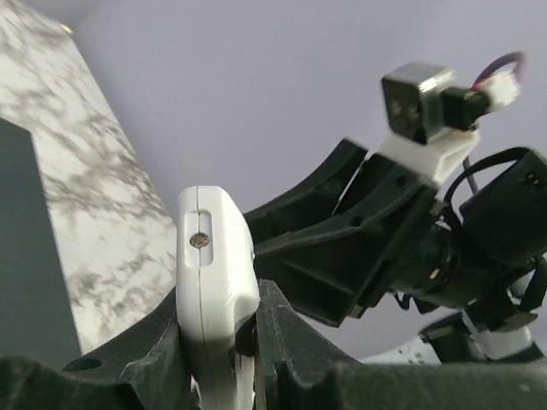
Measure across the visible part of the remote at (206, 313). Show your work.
True size ≈ 2.0 cm
Edge pixels: (177, 313), (254, 313)
Apparent size = 254 - 177 = 77 px
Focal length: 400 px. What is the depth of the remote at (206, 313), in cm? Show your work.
Depth = focal length × true size / apparent size = 400 × 2.0 / 77 = 10.4 cm
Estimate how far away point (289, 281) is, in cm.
22.9
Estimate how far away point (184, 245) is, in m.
0.106
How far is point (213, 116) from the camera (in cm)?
80.5
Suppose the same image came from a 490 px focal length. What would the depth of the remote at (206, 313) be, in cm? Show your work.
Depth = focal length × true size / apparent size = 490 × 2.0 / 77 = 12.7 cm
